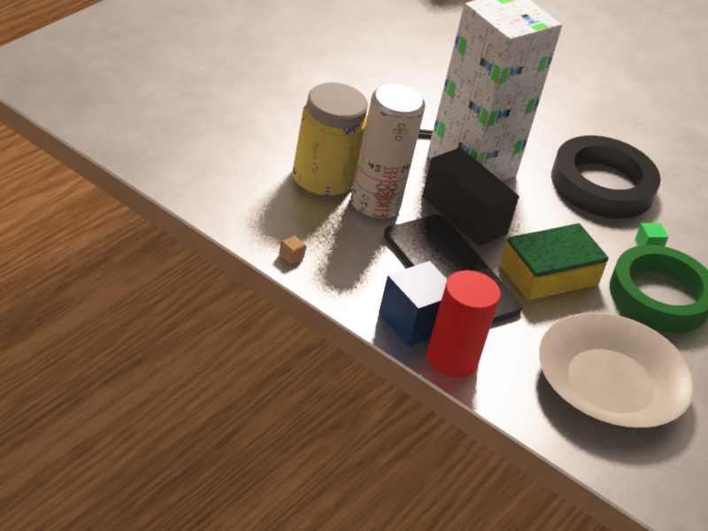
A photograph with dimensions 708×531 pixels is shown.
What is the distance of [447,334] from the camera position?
1267mm

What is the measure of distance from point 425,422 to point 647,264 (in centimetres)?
76.9

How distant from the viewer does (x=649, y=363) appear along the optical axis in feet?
4.403

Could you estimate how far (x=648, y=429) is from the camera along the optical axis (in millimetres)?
1286

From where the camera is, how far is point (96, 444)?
6.622ft

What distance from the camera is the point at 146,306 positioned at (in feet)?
7.363

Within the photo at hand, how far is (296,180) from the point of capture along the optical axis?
4.793ft

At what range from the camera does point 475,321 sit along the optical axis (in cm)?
125.0

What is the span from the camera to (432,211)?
1.472 meters

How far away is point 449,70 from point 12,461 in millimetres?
892

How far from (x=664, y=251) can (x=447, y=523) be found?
707mm

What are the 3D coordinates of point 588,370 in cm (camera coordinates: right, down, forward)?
(21.8, 9.7, 132.6)

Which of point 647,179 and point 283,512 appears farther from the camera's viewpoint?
point 283,512

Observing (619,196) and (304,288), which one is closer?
(304,288)

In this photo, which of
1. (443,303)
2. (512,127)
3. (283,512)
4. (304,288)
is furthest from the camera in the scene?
(283,512)

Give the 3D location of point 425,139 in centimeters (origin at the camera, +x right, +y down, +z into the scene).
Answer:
(7.8, -13.8, 156.7)

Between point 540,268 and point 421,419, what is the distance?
0.824 meters
